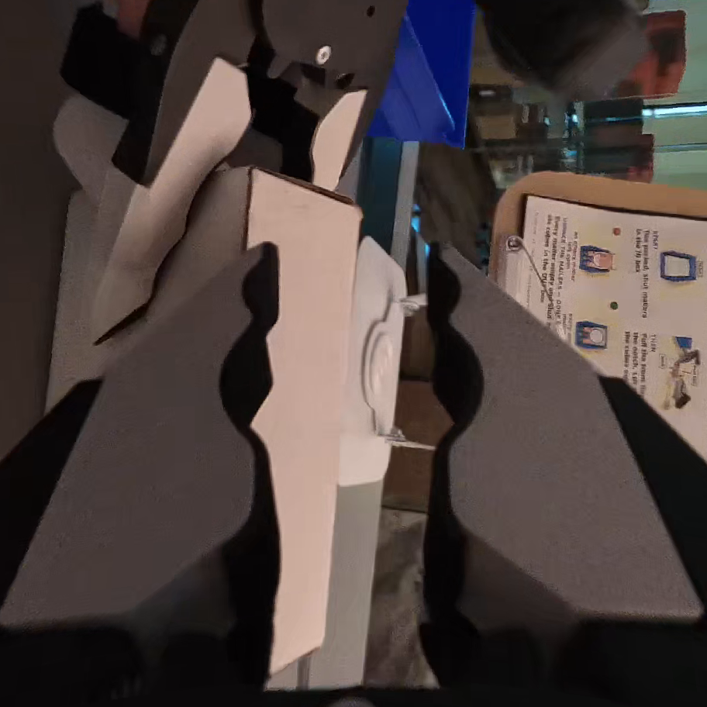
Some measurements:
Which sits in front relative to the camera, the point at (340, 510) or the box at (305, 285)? The box at (305, 285).
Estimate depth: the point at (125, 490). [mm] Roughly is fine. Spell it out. Seventy-eight millimetres.
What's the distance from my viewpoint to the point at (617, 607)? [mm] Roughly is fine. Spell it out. Sixty-six millimetres.
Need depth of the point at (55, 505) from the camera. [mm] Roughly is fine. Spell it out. Seventy-seven millimetres.
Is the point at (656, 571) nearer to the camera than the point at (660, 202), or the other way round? The point at (656, 571).
